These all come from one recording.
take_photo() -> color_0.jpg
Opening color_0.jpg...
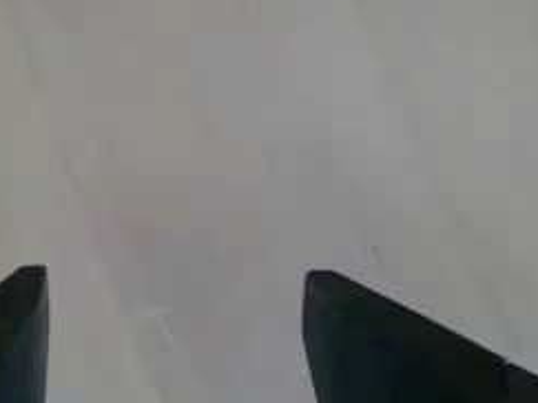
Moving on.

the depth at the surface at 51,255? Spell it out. two hundred eleven millimetres
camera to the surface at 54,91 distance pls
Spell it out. two hundred nine millimetres
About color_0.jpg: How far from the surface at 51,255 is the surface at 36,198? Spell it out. eighteen millimetres
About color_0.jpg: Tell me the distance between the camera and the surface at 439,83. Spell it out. two hundred two millimetres
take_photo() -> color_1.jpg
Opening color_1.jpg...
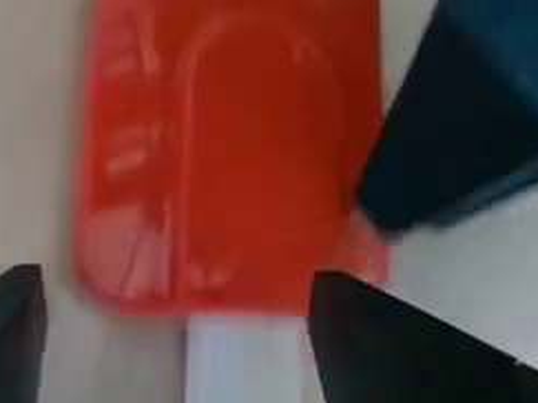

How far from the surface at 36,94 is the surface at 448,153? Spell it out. seventy millimetres
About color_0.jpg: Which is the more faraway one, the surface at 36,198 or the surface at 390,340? the surface at 36,198
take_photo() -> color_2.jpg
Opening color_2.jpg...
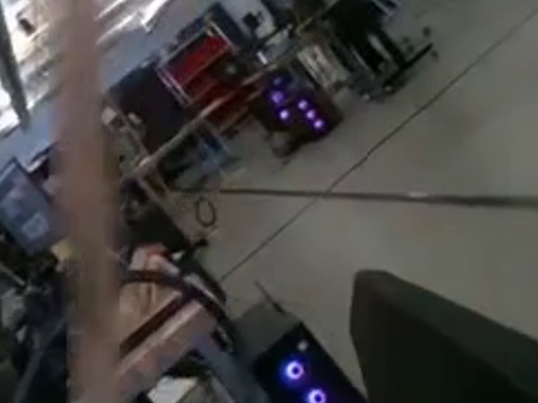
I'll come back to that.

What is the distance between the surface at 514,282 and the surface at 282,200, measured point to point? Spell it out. two thousand one hundred fifty-five millimetres
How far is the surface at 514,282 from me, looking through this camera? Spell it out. two thousand eight hundred sixty-six millimetres
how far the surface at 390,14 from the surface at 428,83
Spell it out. five hundred forty-three millimetres
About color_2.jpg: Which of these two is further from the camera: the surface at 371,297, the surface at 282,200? the surface at 282,200
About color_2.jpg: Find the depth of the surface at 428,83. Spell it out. five thousand two hundred three millimetres
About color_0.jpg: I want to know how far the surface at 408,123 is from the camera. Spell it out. two hundred three millimetres
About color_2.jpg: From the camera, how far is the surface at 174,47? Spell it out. five thousand forty-six millimetres
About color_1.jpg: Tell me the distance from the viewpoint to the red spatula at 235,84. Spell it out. one hundred thirty-three millimetres
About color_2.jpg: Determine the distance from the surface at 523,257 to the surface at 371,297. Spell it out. three thousand twenty-three millimetres
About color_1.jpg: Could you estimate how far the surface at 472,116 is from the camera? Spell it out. one hundred twenty-five millimetres
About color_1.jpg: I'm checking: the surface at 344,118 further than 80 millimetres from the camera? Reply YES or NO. YES
